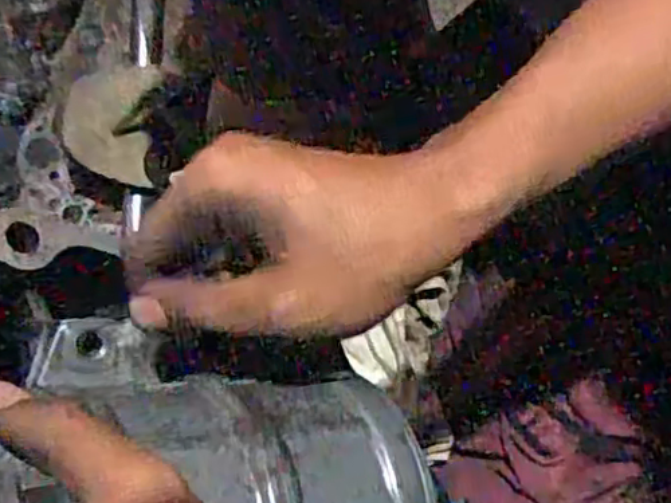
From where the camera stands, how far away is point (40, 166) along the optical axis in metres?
0.685

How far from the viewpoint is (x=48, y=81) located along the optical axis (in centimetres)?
71.3

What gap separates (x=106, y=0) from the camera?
0.718 meters

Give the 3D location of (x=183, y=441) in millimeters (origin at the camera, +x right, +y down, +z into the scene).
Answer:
(-50, 64, 269)

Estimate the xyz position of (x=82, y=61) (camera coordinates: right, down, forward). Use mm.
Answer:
(-213, -159, 721)

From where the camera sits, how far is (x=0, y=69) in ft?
2.340

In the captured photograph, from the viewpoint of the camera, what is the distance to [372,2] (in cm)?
40.3

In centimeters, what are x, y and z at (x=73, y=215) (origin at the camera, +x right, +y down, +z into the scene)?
(-21.2, -2.7, 68.1)

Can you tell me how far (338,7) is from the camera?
41.1 centimetres

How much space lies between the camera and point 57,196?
2.234 ft

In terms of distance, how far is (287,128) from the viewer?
0.452 metres

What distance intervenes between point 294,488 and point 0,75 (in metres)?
0.560

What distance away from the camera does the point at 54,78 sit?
28.11 inches
